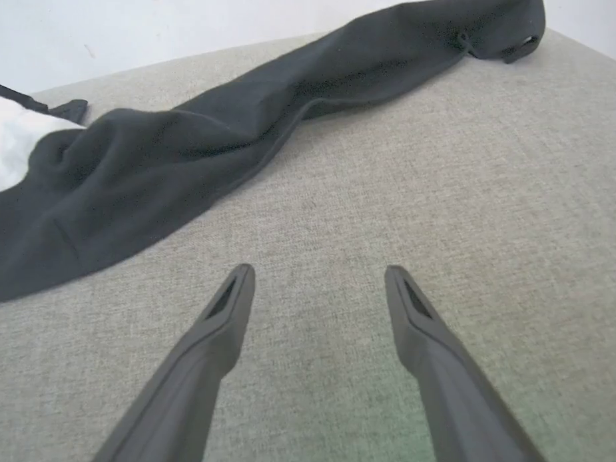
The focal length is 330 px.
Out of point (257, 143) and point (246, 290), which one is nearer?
point (246, 290)

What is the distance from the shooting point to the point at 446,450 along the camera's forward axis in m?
0.061

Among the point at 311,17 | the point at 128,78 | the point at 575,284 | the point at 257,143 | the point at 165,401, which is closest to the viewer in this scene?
the point at 165,401

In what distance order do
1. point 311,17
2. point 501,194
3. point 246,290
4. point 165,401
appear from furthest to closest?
point 311,17, point 501,194, point 246,290, point 165,401

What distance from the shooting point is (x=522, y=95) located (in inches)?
7.93

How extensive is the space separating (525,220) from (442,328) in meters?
0.092

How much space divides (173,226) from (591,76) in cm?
28.7

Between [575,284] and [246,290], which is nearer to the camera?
[246,290]

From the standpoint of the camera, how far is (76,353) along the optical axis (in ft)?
0.416

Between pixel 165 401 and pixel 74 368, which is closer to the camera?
pixel 165 401

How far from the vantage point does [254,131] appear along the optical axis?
173 millimetres

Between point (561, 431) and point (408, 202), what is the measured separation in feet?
0.324

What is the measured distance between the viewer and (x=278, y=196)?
0.162 metres

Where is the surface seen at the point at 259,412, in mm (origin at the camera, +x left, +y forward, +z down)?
(16, 107, 59)

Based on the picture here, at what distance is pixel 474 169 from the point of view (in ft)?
0.525

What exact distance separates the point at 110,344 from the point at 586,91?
300mm

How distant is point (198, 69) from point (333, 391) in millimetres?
295

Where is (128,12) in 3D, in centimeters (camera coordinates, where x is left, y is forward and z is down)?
(24.7, 44.8, -29.9)

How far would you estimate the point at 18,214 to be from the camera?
0.494ft

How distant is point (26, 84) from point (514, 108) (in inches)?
25.78

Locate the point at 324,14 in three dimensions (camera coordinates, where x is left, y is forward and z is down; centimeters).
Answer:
(-2.4, 47.3, -31.6)

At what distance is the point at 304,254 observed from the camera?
13.9cm

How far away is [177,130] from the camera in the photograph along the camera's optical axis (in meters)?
0.155
